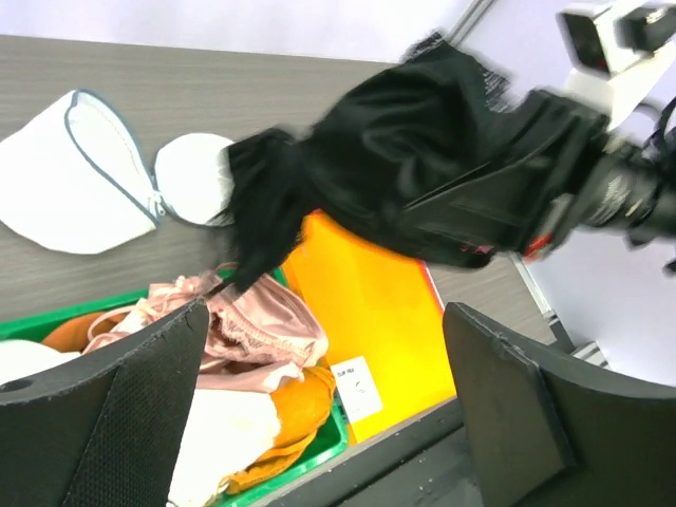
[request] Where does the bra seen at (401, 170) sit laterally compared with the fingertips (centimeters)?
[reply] right by 4 centimeters
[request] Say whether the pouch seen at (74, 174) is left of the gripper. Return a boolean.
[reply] true
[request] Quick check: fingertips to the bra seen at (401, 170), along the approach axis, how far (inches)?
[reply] 5 inches
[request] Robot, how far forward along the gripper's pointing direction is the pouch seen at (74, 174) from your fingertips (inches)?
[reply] 11 inches
